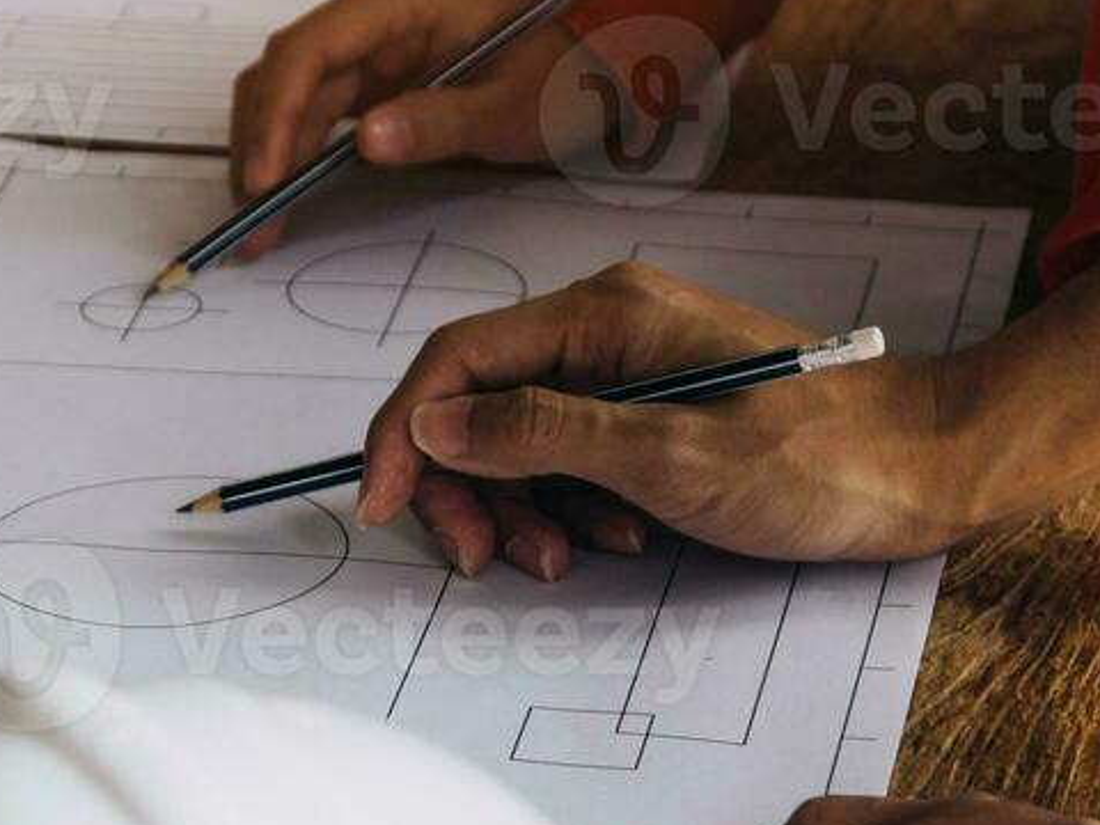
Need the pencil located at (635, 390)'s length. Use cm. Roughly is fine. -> 17cm.
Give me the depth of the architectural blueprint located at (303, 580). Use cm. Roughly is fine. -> Roughly 113cm.
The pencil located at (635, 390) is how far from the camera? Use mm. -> Maybe 1137mm.
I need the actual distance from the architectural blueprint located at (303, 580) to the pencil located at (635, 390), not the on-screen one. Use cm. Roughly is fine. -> Somewhere around 9cm.
